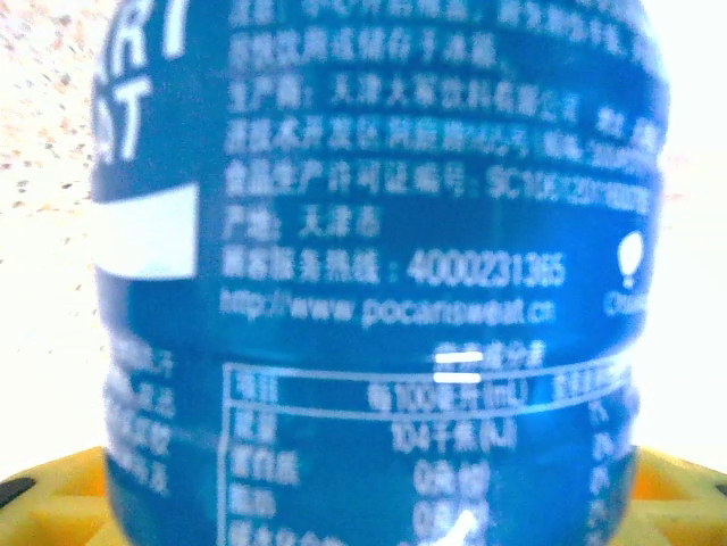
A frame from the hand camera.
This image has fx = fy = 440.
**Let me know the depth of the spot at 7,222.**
12.7 cm

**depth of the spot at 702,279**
14.5 cm

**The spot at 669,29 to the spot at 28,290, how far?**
21.4 cm

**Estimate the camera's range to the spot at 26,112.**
12.7 cm

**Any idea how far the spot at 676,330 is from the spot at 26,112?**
21.2 cm

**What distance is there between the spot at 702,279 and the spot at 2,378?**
22.0 cm

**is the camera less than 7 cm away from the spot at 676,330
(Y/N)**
N

